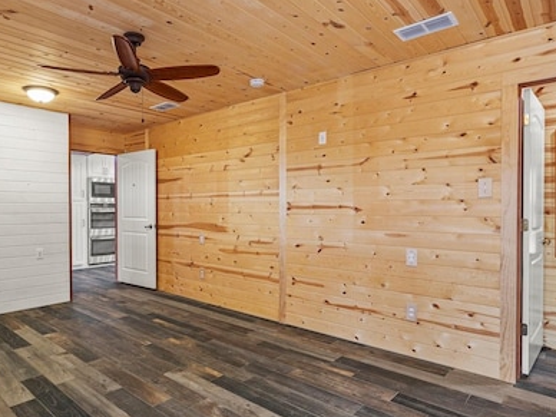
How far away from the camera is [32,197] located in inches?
176

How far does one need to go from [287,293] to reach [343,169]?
1.43 metres

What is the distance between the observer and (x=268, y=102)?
4.32m

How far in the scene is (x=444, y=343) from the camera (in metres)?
3.16

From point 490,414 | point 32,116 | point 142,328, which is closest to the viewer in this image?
point 490,414

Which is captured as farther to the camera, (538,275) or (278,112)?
(278,112)

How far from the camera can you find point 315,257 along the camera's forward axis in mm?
3885

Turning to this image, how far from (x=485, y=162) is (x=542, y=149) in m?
0.86

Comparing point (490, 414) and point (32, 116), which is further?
point (32, 116)

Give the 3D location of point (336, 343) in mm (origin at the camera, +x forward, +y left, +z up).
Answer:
(3568, -509, -1242)

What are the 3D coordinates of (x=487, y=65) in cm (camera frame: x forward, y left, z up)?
(305, -154, 107)

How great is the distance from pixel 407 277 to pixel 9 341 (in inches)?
144

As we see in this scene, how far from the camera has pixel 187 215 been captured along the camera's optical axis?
515 centimetres

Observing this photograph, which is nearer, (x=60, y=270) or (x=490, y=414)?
(x=490, y=414)

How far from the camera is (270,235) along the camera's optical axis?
430 cm

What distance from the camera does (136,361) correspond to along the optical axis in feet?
9.73

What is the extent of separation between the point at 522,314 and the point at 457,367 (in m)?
0.61

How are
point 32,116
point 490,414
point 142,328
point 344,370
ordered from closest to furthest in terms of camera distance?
point 490,414, point 344,370, point 142,328, point 32,116

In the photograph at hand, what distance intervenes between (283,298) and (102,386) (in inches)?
80.7

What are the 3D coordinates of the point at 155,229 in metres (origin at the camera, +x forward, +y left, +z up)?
(5.52, 1.87, -0.33)

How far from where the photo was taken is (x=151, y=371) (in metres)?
2.80

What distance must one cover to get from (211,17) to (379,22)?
1127 mm

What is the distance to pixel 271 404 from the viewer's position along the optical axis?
2431mm
